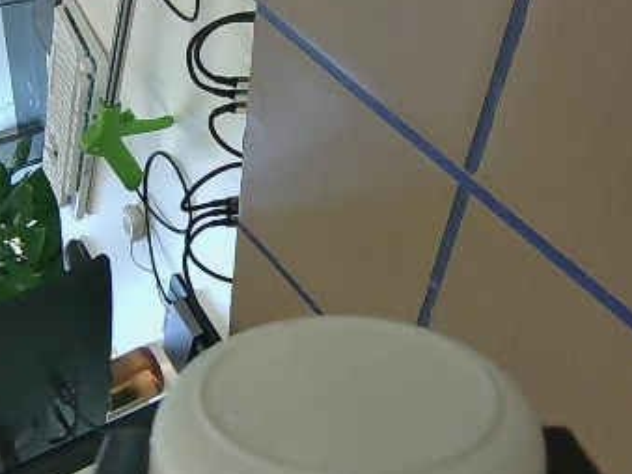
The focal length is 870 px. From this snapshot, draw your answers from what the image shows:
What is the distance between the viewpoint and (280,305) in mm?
831

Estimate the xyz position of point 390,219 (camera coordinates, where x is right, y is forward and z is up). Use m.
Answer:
(0.054, 0.634, 0.013)

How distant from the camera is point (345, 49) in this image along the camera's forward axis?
0.599 m

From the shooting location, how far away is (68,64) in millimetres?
1200

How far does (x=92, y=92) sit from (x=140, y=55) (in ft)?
0.566

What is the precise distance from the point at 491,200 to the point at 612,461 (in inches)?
6.69

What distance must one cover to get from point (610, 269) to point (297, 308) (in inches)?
14.59

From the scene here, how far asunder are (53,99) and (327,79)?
2.680ft

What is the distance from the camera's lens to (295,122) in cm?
68.9

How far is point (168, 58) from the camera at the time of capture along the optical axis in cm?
99.7

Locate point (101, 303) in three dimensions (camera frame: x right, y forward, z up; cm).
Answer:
(-25.8, 104.3, -7.9)

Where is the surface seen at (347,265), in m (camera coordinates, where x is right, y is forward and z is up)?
(0.025, 0.706, -0.023)

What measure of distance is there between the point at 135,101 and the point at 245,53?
0.351 metres

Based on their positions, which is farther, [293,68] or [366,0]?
[293,68]

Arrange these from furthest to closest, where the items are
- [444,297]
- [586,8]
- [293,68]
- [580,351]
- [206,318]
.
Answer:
[206,318]
[293,68]
[444,297]
[580,351]
[586,8]

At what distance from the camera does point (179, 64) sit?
0.986 m

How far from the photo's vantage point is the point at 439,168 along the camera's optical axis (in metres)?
0.567

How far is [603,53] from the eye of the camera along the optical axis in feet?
1.415

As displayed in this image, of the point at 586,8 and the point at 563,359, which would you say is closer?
the point at 586,8

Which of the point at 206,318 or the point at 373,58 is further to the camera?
the point at 206,318

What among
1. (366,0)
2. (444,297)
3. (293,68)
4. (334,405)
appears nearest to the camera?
(334,405)

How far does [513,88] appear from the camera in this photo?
19.25 inches

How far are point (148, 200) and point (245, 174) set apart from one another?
1.499ft
